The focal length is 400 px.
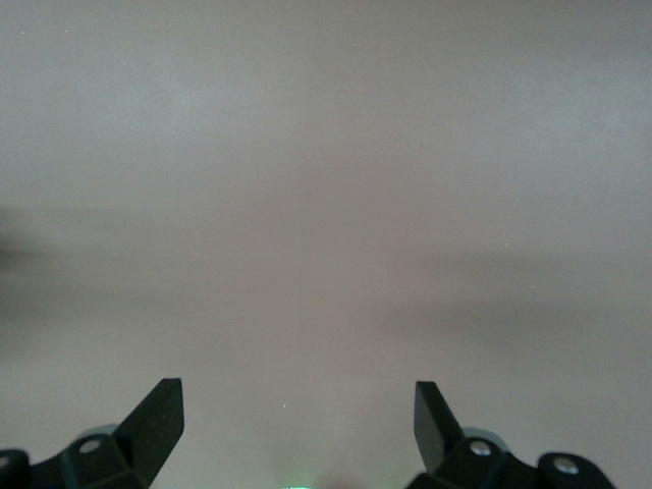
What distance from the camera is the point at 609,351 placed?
1.988 feet

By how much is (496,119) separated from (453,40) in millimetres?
120

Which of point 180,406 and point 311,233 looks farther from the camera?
point 311,233

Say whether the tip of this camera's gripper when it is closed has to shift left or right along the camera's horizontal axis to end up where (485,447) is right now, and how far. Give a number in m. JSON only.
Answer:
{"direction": "right", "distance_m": 0.052}

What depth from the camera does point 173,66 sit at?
53.3 cm

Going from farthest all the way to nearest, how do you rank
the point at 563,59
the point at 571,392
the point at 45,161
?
the point at 571,392 > the point at 45,161 > the point at 563,59

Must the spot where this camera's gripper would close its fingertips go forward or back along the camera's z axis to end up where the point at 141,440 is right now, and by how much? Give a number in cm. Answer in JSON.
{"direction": "back", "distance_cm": 4.7}

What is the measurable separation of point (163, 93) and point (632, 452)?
915mm

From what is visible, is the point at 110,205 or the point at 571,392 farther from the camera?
the point at 571,392

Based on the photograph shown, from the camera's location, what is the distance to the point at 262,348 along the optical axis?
24.39 inches

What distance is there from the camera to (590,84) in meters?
0.525

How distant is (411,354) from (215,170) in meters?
0.404

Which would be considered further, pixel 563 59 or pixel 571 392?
pixel 571 392

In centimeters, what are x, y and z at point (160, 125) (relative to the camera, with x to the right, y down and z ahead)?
(-23.6, -16.9, 55.0)

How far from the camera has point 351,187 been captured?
56.3 cm

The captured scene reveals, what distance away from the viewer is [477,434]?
0.632 m

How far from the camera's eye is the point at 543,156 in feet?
1.795

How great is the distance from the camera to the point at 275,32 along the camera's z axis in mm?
521

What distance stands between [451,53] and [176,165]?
40.8 cm

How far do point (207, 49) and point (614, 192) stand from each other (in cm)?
60.1

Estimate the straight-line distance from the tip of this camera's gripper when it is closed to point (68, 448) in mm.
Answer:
83

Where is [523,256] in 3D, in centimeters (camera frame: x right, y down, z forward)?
(28.6, 1.5, 57.8)

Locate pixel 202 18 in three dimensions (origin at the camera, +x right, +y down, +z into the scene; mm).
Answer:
(-168, -302, 520)

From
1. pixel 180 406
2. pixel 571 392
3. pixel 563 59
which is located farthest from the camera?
pixel 571 392

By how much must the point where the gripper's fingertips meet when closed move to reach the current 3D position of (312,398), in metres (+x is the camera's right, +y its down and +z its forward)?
(-0.016, 0.188, 0.473)

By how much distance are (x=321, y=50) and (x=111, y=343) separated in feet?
1.789

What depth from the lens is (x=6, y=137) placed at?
55.8cm
